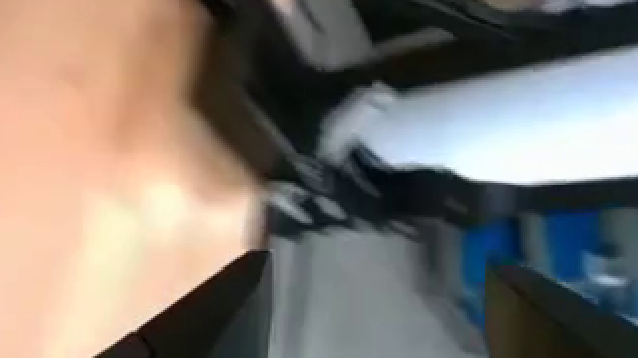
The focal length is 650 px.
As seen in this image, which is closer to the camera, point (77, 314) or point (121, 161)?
point (77, 314)

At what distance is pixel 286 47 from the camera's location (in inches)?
22.99

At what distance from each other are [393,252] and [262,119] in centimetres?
320.0

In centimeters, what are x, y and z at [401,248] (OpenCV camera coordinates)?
(48.0, 40.3, 381.7)

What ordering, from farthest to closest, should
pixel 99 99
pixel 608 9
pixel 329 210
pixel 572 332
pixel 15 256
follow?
pixel 329 210
pixel 608 9
pixel 99 99
pixel 15 256
pixel 572 332

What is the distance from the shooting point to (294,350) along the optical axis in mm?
2431

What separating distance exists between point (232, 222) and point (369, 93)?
0.183 metres

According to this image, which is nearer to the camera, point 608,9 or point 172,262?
point 172,262

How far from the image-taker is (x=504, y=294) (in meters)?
0.095

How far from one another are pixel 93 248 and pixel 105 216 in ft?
0.074

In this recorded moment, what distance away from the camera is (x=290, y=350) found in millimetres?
2415

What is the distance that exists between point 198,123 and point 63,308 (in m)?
0.197

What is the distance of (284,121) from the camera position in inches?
22.15

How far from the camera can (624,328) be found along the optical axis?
3.05 inches

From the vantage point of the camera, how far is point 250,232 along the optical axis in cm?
55.4

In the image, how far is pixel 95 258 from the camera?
0.377m

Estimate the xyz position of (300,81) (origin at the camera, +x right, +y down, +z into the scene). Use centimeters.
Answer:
(-1.7, -9.1, 60.5)

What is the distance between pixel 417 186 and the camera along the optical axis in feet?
2.632

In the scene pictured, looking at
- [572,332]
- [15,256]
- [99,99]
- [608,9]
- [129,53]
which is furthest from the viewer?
[608,9]

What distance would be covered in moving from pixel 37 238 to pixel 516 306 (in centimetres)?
30.5

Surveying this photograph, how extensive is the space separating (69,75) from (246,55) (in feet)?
0.600

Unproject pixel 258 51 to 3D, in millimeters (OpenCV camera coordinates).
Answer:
(-52, -110, 559)

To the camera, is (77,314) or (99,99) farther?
(99,99)
